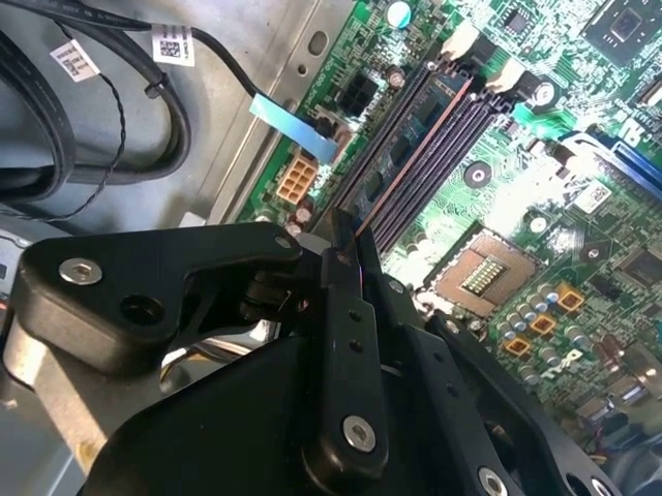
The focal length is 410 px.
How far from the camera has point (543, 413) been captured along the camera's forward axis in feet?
0.301

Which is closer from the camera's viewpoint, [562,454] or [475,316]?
[562,454]

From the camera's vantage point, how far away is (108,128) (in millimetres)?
179

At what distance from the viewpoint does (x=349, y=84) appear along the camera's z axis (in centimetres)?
15.5

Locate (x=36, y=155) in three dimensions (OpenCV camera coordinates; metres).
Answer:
(-0.132, -0.041, 0.182)

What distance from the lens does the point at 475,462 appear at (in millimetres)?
64

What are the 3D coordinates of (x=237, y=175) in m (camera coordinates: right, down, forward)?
(-0.042, -0.033, 0.187)

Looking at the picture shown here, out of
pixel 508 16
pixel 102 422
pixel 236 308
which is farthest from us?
pixel 508 16

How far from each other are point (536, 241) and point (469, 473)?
15.6cm

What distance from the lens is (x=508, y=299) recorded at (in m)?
0.206

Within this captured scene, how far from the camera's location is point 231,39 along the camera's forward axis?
162 mm

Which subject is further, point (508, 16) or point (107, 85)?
point (107, 85)

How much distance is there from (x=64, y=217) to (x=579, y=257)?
0.826 ft

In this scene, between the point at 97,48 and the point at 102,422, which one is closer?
the point at 102,422

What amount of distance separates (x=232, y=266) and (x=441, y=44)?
4.54 inches

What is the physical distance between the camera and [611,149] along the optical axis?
15.8 centimetres

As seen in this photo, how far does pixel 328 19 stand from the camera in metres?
0.155

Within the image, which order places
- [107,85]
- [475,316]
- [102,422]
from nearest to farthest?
[102,422] < [107,85] < [475,316]

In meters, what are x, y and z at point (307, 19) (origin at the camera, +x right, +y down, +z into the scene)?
(-0.009, -0.088, 0.157)

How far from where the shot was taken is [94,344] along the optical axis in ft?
0.211

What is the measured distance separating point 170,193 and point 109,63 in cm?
6.0

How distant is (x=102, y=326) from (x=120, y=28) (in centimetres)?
12.1

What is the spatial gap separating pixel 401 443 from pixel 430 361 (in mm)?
21
